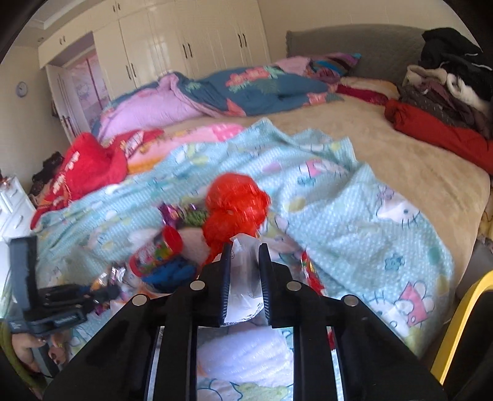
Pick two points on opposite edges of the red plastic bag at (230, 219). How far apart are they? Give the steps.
True size ≈ 5.5 cm
Opposite edges: (208, 217), (261, 223)
Apparent size = √((261 - 208)² + (223 - 217)²) = 53 px
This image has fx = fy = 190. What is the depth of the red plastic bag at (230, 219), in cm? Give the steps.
Distance = focal length × true size / apparent size = 190 × 5.5 / 53 = 19.7 cm
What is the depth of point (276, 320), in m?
0.063
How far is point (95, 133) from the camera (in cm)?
83.3
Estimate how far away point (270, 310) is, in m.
0.067
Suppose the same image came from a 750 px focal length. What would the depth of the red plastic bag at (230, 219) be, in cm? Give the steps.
Distance = focal length × true size / apparent size = 750 × 5.5 / 53 = 77.8 cm
